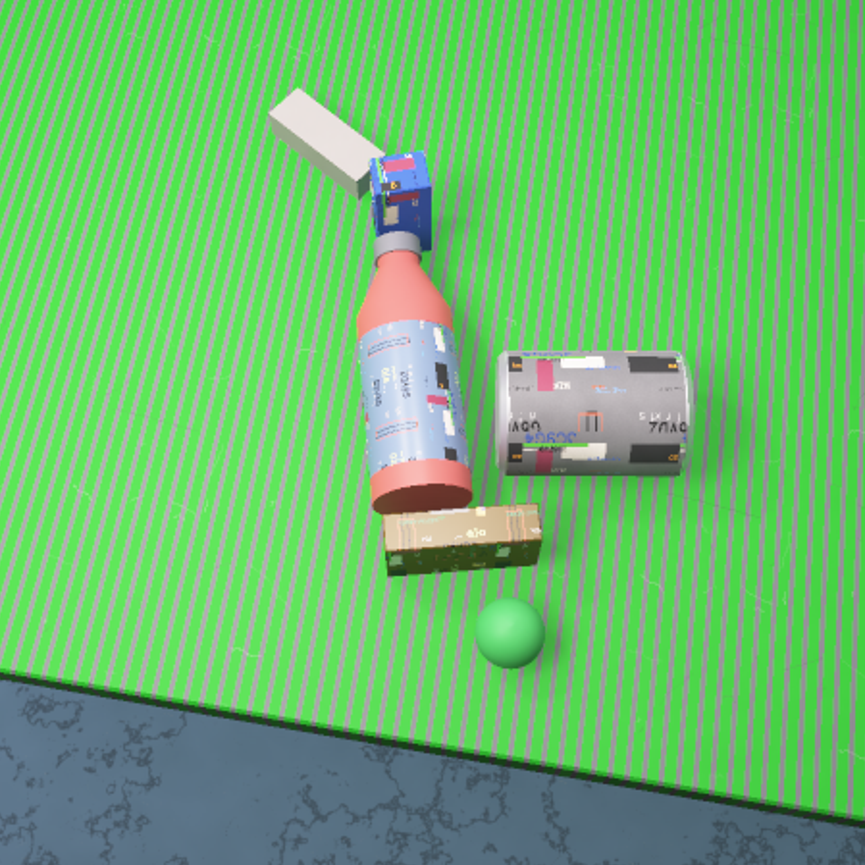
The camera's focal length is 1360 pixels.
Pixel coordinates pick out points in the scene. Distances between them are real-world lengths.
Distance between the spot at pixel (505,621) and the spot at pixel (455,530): 5.7 cm
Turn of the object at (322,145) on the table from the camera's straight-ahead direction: 48 deg
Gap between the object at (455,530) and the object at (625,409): 2.3 cm
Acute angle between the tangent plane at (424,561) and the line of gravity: 0 deg
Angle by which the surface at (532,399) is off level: 11 deg
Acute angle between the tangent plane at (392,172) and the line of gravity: 90 deg
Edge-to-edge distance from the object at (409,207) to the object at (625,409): 10.4 cm
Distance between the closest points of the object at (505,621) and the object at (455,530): 2.4 cm
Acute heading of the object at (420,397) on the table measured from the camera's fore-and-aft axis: 6 deg
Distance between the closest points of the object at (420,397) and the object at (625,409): 1.6 cm
